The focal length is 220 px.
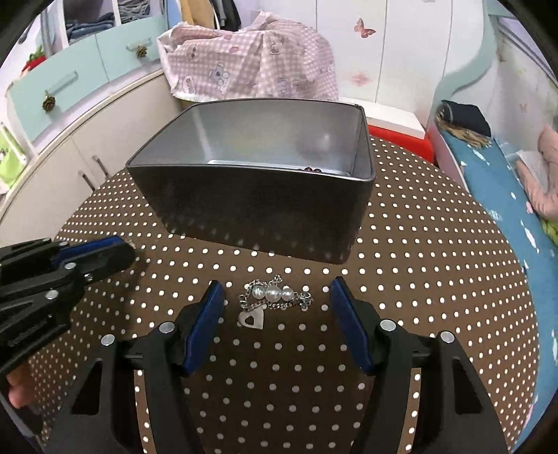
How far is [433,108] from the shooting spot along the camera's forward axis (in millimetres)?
918

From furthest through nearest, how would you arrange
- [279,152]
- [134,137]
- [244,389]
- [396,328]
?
[134,137] → [279,152] → [244,389] → [396,328]

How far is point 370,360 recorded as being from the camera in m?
0.060

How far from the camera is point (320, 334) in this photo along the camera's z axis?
10.9 cm

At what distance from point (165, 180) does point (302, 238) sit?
3.34 inches

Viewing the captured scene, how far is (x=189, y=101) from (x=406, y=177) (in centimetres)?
90.8

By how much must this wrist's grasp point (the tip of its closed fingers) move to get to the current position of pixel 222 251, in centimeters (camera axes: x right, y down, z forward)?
(-3.8, -2.3, 1.8)

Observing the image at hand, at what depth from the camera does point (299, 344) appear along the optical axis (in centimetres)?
10.7

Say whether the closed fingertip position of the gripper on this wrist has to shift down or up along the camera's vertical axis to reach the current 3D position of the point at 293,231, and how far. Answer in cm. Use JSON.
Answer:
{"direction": "up", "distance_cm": 3.7}

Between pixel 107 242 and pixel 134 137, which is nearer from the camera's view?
pixel 107 242

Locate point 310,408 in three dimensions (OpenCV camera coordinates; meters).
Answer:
(0.018, 0.092, 0.084)

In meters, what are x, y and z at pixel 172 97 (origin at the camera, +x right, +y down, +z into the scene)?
(-0.437, -0.576, 0.712)

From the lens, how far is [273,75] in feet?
1.804

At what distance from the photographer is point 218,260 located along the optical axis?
0.143 metres

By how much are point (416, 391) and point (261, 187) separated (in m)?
0.144

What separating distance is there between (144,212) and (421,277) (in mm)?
239

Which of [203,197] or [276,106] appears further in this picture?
[276,106]

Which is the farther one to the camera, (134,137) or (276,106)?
(134,137)

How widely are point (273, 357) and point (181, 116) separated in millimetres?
188

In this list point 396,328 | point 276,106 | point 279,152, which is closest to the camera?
point 396,328

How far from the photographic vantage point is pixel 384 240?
14.1 cm

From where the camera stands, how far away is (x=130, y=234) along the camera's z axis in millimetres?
166

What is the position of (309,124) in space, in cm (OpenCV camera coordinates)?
(2.8, -8.6, 15.5)

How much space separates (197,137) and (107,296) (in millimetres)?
161

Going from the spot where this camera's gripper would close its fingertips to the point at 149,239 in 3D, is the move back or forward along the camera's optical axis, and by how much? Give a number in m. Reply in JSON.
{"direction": "forward", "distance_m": 0.030}

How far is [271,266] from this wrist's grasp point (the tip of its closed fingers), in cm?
1.7

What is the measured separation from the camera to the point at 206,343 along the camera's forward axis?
3.17 inches
